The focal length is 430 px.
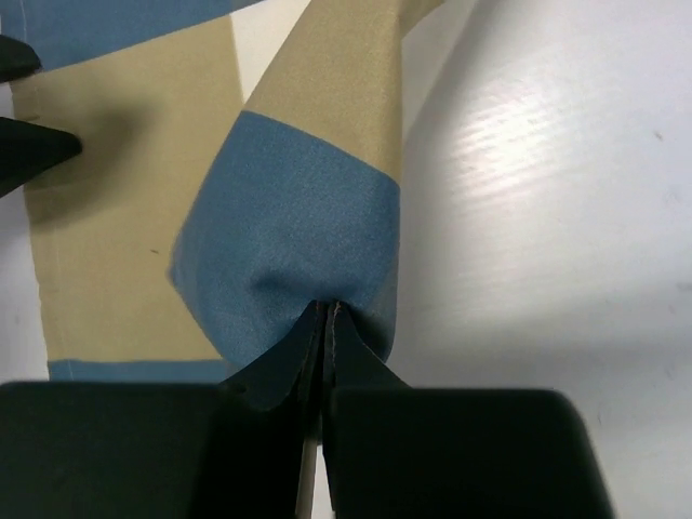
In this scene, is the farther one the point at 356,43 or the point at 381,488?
the point at 356,43

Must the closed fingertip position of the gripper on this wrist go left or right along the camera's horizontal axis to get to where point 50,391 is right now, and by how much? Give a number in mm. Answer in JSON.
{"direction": "left", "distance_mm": 18}

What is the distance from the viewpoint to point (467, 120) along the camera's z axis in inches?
7.83

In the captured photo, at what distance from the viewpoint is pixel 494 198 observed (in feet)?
0.648

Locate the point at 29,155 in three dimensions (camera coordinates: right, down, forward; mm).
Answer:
(-203, -71, 268)

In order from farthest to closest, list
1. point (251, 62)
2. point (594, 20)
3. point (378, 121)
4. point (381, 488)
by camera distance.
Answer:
point (251, 62), point (594, 20), point (378, 121), point (381, 488)

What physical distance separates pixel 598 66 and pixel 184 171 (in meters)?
0.220

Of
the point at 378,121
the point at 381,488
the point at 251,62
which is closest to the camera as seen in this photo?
the point at 381,488

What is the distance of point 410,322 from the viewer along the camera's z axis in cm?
21.5

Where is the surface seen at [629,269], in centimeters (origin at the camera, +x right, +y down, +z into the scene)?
(12.3, 0.2, 18.2)

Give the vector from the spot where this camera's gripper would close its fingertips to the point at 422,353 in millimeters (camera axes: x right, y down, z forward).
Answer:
(45, 27, 64)

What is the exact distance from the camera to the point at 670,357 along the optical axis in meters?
0.179

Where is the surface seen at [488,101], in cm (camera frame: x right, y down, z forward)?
(6.6, -7.6, 19.5)

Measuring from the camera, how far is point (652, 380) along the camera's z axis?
0.182 metres

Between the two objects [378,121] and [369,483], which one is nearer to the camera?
[369,483]

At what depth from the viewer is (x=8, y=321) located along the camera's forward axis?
0.315 meters

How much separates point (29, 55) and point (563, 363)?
29.2 cm

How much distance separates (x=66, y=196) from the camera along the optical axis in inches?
11.25

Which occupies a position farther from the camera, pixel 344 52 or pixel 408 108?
pixel 408 108

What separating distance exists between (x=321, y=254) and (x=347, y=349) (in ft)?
0.162

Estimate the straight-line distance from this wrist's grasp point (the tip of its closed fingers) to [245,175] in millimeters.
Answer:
57

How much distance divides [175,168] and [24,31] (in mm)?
158

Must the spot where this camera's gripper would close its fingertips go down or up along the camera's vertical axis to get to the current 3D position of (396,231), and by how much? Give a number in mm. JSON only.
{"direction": "up", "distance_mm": 28}

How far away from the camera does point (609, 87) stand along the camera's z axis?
179 millimetres

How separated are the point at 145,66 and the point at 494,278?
0.781ft

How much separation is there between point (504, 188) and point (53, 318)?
30.9cm

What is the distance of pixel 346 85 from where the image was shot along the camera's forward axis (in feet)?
0.482
